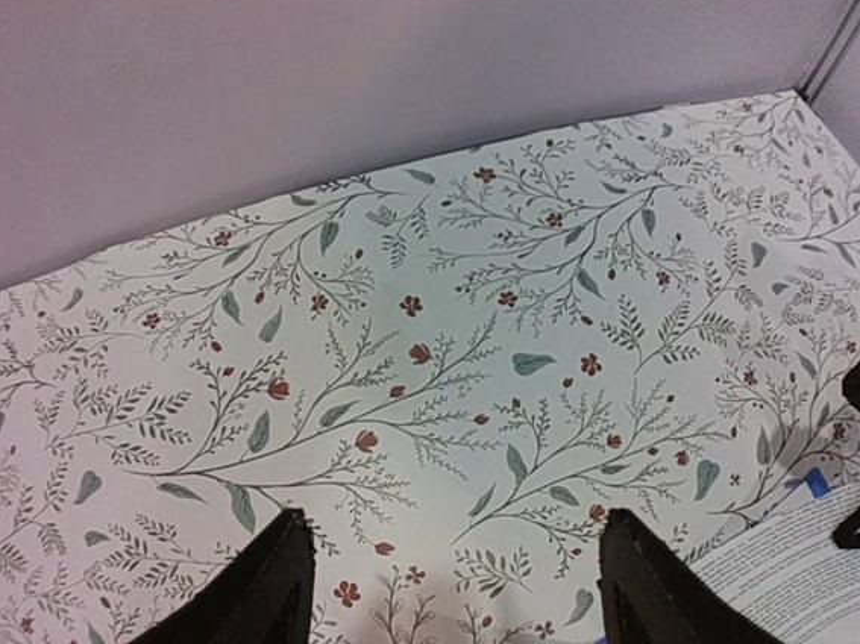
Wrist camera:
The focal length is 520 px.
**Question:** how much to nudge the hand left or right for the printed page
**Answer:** I'd say 273 mm right.

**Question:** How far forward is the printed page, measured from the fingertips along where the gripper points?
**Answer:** 89 mm along the approach axis.

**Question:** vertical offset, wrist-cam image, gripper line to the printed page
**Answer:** Shift 252 mm down to line up.

